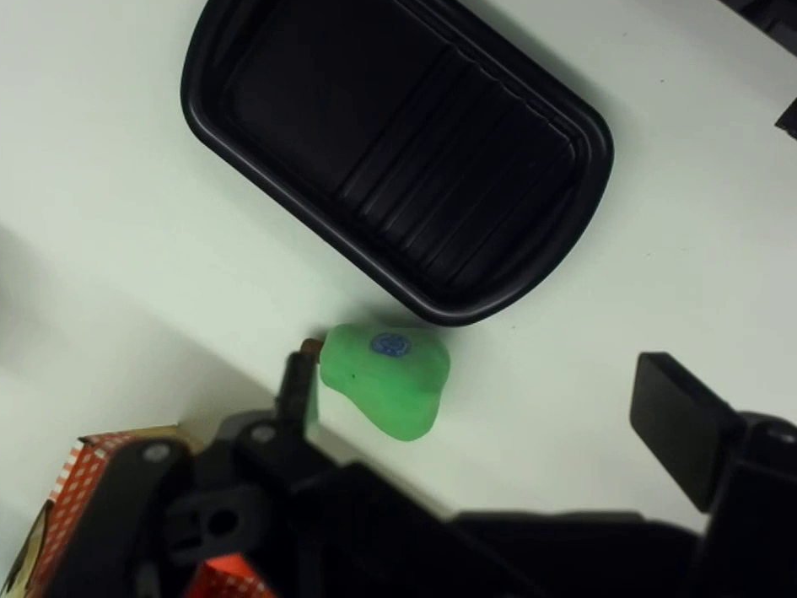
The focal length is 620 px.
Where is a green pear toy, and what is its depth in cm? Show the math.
Pixel: (390, 378)
Edge pixels: (368, 420), (395, 327)
Span in pixels = √((395 - 368)² + (420 - 327)²) = 97 px
True span ≈ 6.0 cm
Distance from the camera = focal length × true span / span in pixels = 620 × 6.0 / 97 = 38.4 cm
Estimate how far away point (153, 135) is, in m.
0.42
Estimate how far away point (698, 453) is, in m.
0.13
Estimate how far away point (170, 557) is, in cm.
10.3
